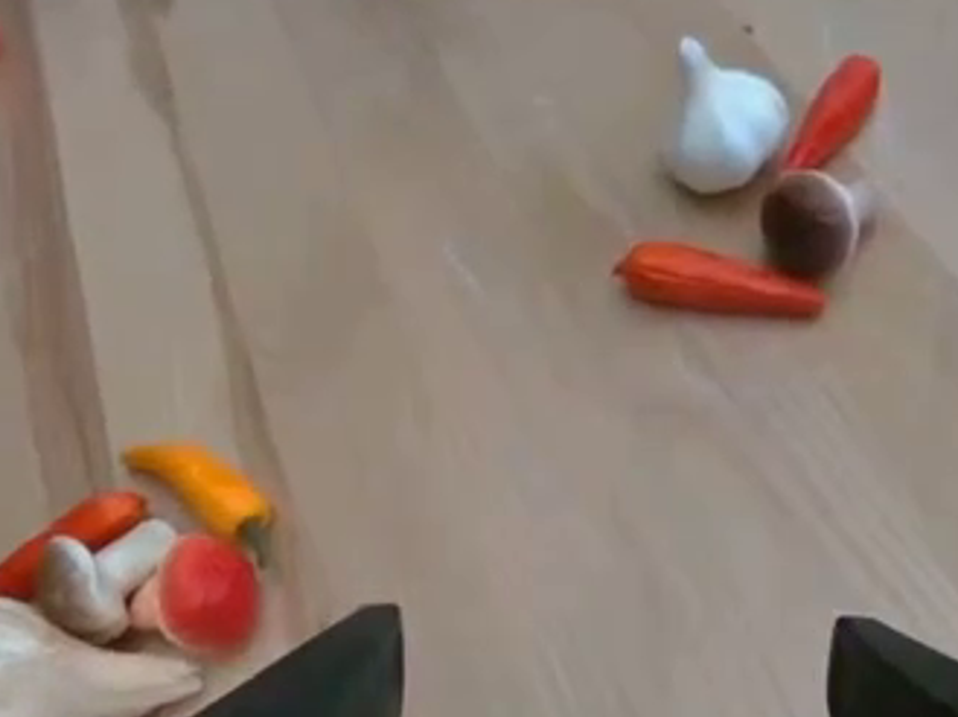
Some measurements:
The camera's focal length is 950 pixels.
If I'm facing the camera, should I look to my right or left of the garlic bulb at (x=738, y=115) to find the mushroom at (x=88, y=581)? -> right
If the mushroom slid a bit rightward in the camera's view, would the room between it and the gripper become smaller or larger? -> smaller
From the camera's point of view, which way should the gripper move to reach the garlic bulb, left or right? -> right
